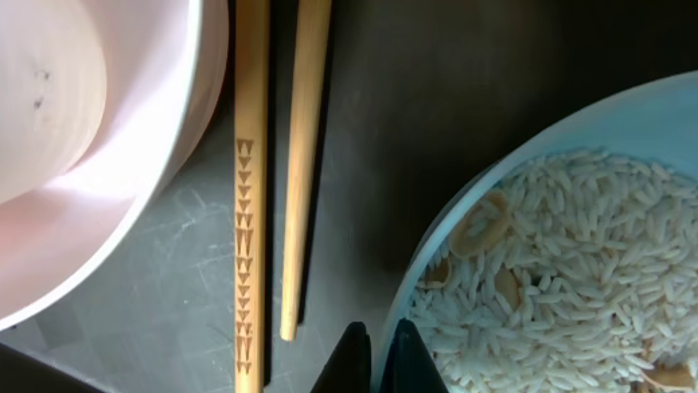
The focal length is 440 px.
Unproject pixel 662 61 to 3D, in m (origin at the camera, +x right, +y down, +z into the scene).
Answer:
(0.077, -0.033, 0.102)

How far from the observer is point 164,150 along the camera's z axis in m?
0.07

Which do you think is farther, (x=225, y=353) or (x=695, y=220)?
(x=225, y=353)

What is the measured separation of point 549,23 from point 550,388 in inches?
3.48

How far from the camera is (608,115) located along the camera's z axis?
0.10 m

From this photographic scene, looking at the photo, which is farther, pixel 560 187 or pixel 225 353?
pixel 225 353

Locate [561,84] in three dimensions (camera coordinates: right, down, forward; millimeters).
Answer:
(53, -28, 105)

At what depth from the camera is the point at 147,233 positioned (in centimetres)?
12.0

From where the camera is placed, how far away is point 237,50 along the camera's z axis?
0.10 meters

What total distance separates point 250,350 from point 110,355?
0.04m

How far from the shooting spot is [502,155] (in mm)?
109

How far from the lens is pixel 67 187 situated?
0.11 meters

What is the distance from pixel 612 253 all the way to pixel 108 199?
0.12 metres

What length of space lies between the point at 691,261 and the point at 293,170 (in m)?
0.10

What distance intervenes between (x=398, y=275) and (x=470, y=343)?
26 mm

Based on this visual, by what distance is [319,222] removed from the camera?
116 mm

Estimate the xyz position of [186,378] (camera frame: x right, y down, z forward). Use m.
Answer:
(-0.047, 0.053, 0.128)

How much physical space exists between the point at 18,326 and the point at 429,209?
0.396ft

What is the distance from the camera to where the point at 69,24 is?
9.7 centimetres

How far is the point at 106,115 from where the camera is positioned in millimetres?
110
